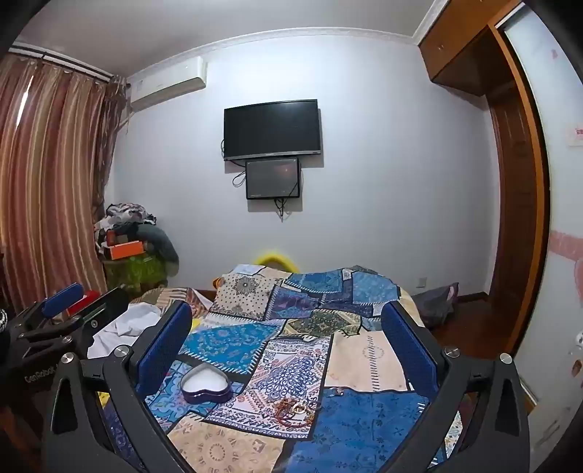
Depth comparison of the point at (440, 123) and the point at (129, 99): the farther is the point at (129, 99).
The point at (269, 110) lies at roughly 1.49 m from the camera.
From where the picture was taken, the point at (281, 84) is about 1.50 m away.
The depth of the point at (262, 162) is 1.56 m.
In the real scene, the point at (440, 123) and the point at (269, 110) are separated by 1.44 m, point to point.
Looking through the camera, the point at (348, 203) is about 1.61 m away.
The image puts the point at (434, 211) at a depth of 1.52 m.
